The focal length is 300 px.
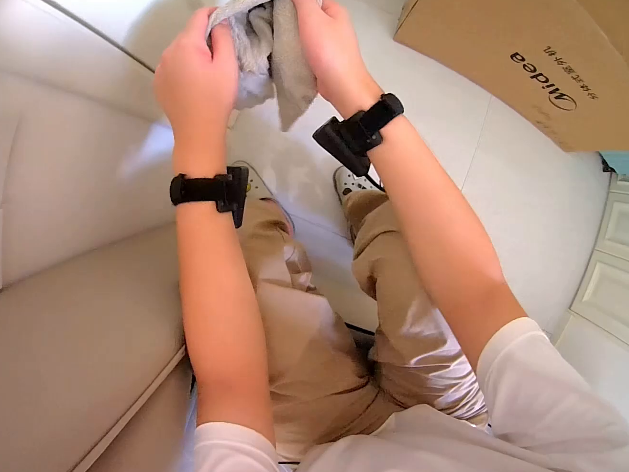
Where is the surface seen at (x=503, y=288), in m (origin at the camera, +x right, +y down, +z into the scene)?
(0.189, 0.050, 0.246)

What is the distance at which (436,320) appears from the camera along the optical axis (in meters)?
0.331

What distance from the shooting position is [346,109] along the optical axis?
25.4 cm

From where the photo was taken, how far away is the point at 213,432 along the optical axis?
0.221 m

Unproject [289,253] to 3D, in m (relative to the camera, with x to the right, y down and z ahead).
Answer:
(-0.035, 0.024, 0.407)

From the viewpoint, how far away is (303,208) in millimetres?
1372

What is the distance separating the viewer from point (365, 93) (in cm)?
23.8

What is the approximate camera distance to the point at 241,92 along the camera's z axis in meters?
0.294

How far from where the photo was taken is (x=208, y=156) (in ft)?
0.803

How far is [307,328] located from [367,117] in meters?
0.251

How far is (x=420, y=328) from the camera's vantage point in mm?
344

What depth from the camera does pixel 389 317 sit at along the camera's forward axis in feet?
1.239

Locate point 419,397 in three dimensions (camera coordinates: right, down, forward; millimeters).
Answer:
(170, 253, 393)
